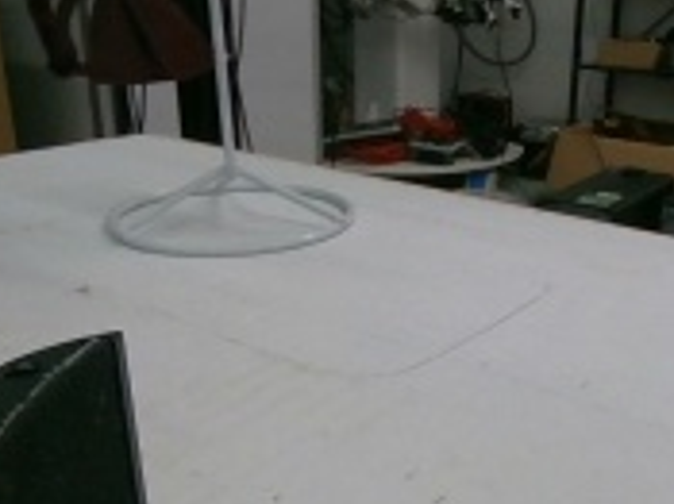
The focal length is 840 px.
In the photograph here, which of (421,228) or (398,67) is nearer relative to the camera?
(421,228)

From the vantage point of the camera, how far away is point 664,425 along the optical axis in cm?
25.5

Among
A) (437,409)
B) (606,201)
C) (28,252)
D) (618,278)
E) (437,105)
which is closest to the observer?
(437,409)

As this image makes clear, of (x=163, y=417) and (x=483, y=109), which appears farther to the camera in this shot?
(x=483, y=109)

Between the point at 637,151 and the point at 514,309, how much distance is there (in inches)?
92.46

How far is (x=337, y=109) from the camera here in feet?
10.561

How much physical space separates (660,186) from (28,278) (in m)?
1.598

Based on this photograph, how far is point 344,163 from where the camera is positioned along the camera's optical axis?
10.054ft

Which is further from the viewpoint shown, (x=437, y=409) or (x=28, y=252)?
(x=28, y=252)

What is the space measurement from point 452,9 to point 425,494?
9.996 ft

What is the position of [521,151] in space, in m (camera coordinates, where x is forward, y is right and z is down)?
(3.236, 0.721, -0.388)

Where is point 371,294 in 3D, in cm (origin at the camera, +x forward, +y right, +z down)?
(37.5, 1.6, 1.9)

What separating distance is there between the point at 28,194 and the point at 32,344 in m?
0.254

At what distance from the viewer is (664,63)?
9.593 feet

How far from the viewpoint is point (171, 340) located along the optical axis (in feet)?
1.100

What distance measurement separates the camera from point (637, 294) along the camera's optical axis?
0.367 meters

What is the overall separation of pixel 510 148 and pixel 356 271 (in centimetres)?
293.6

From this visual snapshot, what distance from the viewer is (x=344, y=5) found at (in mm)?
3122

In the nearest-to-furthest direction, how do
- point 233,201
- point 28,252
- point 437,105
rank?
point 28,252 < point 233,201 < point 437,105

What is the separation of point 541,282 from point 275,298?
0.399ft

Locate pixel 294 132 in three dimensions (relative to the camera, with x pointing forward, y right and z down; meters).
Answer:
(2.650, -0.120, -0.361)

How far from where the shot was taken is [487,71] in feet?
11.635

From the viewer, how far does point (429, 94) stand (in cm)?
336.1
